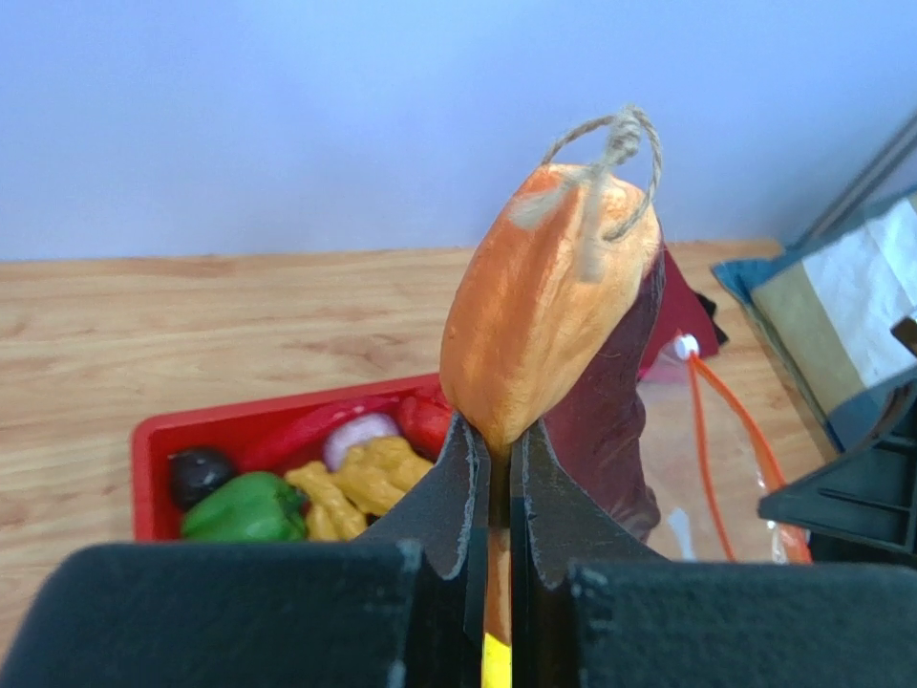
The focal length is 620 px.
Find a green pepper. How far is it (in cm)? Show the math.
Location: (249, 512)
Edges: (193, 506), (301, 506)
Apparent span = 301 - 193 = 108 px
Actual span ≈ 8.4 cm
Distance from the camera = focal length × actual span / apparent span = 620 × 8.4 / 108 = 48.2 cm
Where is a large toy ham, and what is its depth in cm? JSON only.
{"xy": [555, 309], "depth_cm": 11.3}
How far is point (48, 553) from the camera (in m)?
0.502
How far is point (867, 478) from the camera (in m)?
0.364
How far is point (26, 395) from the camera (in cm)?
56.6
